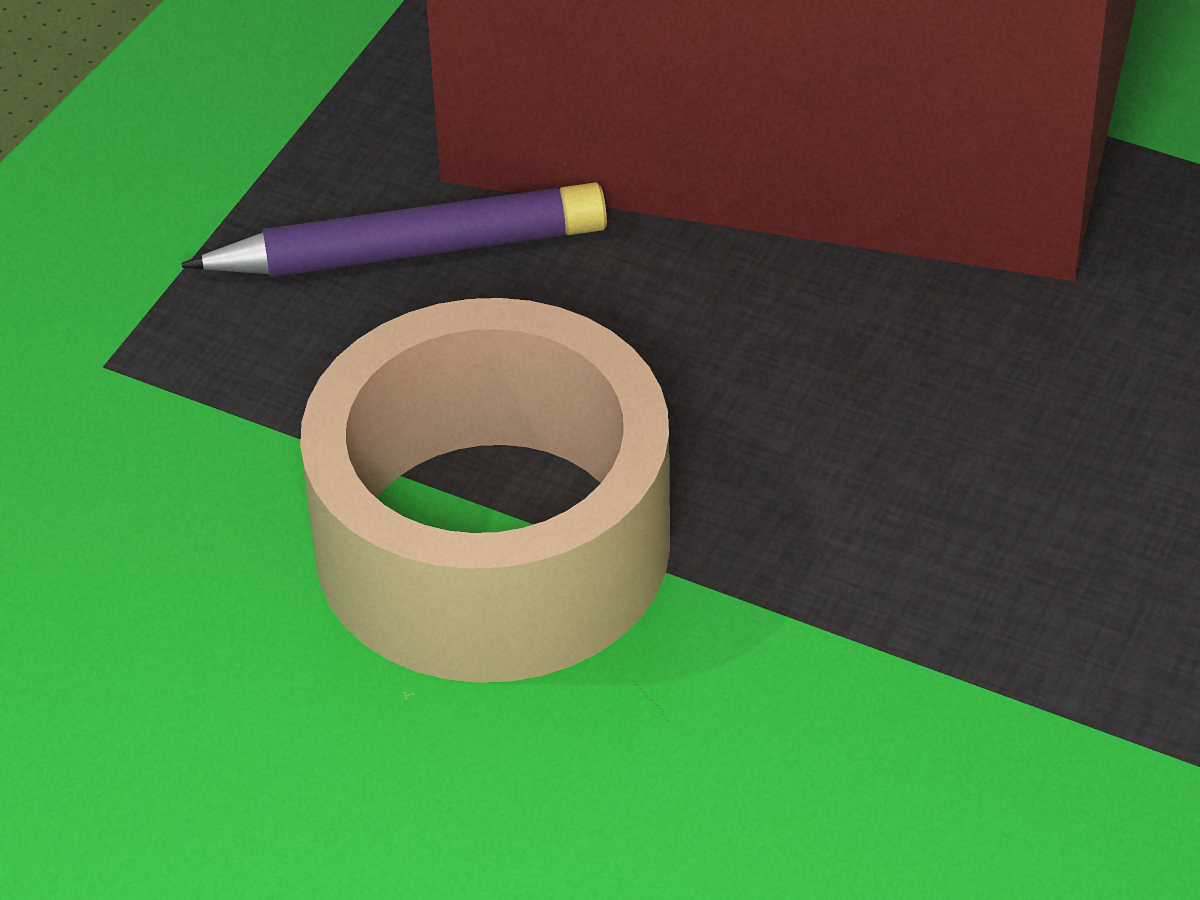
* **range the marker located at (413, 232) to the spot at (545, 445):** 3.5 inches
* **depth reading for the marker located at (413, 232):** 40.4 inches
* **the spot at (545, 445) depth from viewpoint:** 38.5 inches
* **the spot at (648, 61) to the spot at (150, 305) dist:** 6.6 inches
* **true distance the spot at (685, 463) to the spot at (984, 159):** 5.0 inches
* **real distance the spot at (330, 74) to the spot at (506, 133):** 3.4 inches
